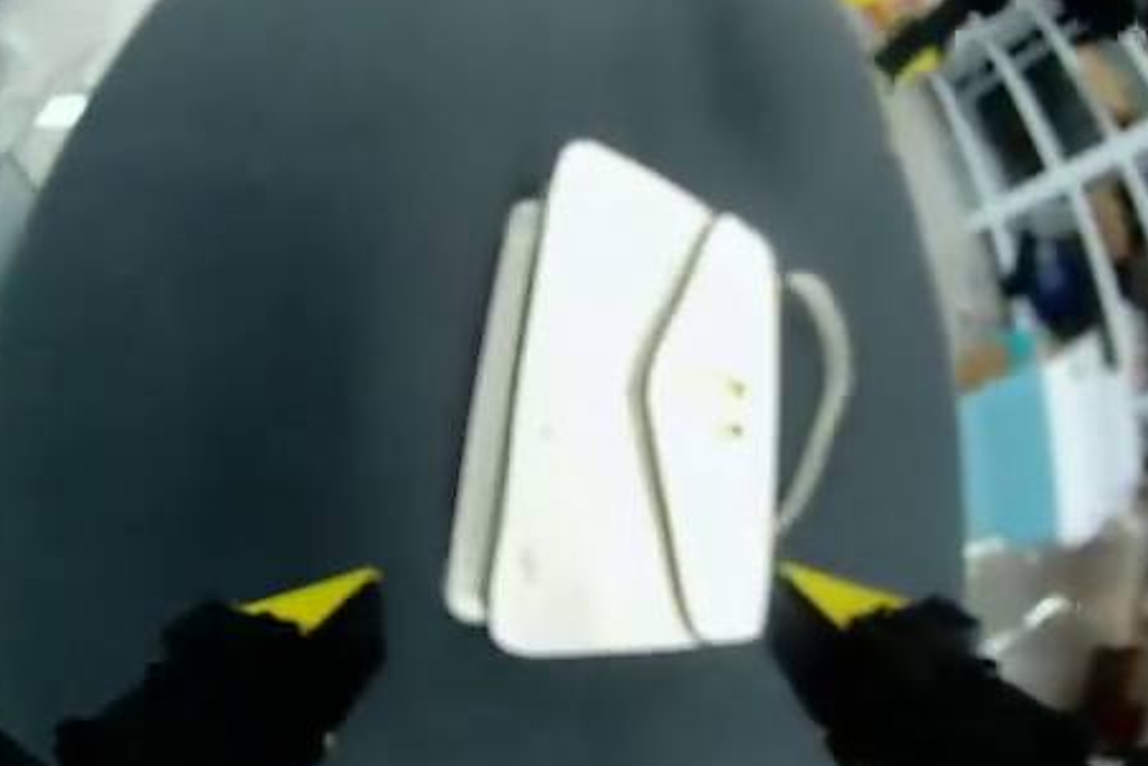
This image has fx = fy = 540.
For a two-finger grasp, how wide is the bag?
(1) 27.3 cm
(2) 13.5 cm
(2) 13.5 cm
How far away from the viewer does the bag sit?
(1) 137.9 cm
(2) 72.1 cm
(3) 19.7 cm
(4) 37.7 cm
(3) 19.7 cm
